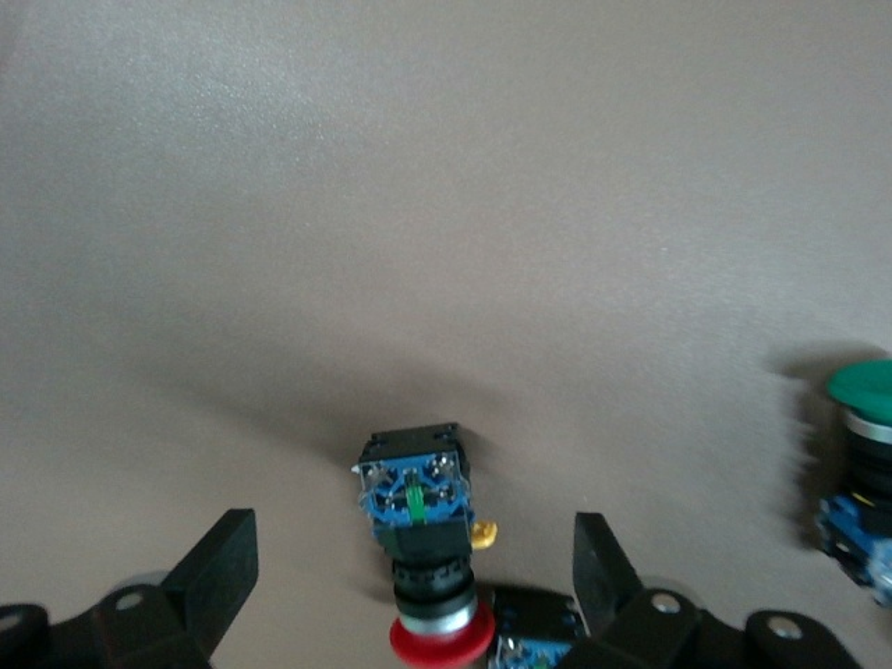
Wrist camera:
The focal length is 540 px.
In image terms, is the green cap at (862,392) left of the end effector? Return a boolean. False
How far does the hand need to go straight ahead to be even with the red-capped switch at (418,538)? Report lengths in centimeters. 1.6cm in the pointing direction.
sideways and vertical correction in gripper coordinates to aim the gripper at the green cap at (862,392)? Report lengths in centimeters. Move 14.5cm to the right and 4.4cm up.
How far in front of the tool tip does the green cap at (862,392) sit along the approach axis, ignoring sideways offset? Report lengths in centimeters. I'd say 1.5cm.
